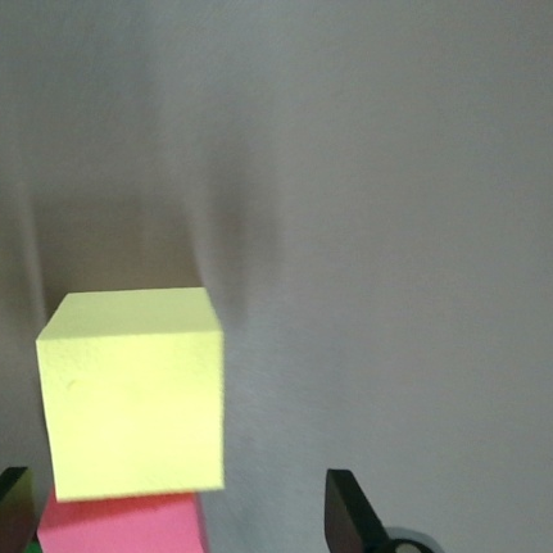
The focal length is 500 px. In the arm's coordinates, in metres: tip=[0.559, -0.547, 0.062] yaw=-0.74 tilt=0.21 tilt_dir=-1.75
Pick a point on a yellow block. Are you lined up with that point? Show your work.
Yellow block: pixel (132, 391)
Spot straight below the gripper: (179, 496)
Offset right in the picture: about -0.012 m
Offset up in the picture: about 0.039 m
Picture right, in the arm's axes = (cos(yaw), sin(yaw)) = (cos(-0.74), sin(-0.74)) = (0.738, -0.674)
Picture up, in the arm's axes = (-sin(yaw), cos(yaw)) = (0.674, 0.738)
Move = offset right * picture right + offset up * picture up = -0.012 * (0.738, -0.674) + 0.039 * (0.674, 0.738) = (0.017, 0.037) m
Goal = tip + move = (0.559, -0.547) + (0.017, 0.037) = (0.576, -0.510) m
Length of the move = sqrt(0.017^2 + 0.037^2) = 0.041 m
Lined up (within 0.02 m)? 0.041 >= 0.02, so no
